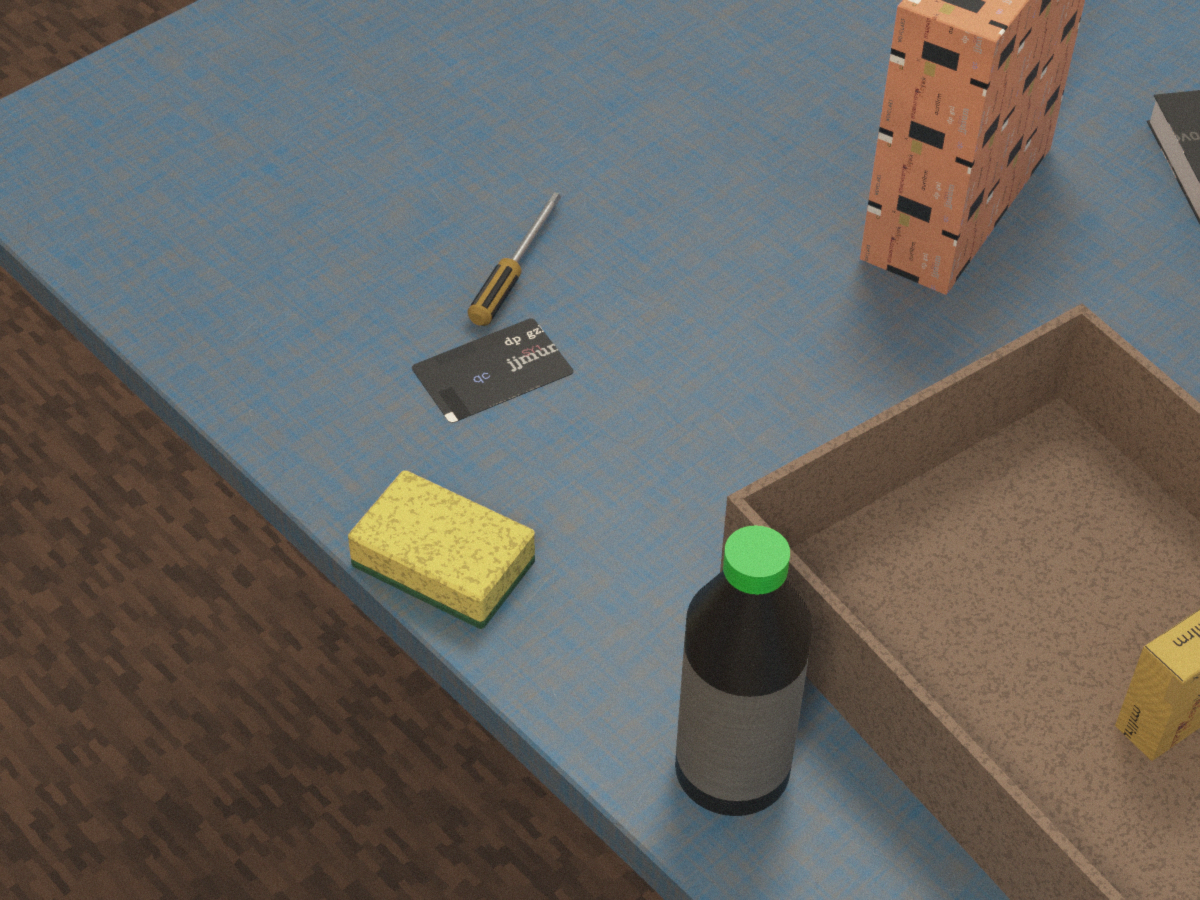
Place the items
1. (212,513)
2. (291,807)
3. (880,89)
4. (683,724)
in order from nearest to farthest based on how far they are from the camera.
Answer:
(683,724)
(880,89)
(291,807)
(212,513)

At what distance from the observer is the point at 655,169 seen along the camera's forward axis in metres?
1.403

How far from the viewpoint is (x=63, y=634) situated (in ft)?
6.963

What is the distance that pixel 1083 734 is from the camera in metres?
1.109

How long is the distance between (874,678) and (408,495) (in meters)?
0.286

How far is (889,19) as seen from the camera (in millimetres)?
1513

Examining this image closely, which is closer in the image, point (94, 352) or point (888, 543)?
point (888, 543)

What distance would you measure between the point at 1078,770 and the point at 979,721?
57 millimetres

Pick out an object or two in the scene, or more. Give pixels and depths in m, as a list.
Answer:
- box (962, 127): 1.230 m
- card (491, 370): 1.279 m

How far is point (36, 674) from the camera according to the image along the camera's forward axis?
6.856 feet

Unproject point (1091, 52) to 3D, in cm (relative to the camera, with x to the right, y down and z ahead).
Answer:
(35.1, -28.4, 149.1)

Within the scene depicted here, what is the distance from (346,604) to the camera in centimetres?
215.2

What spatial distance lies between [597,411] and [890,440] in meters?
0.186

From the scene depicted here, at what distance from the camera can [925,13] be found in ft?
3.907

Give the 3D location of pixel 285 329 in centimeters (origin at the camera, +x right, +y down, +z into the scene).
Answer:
(-19.6, -7.5, 130.0)

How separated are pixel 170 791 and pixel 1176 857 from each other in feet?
3.881

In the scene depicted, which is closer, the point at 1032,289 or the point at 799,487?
the point at 799,487

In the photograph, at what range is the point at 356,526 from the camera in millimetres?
1162
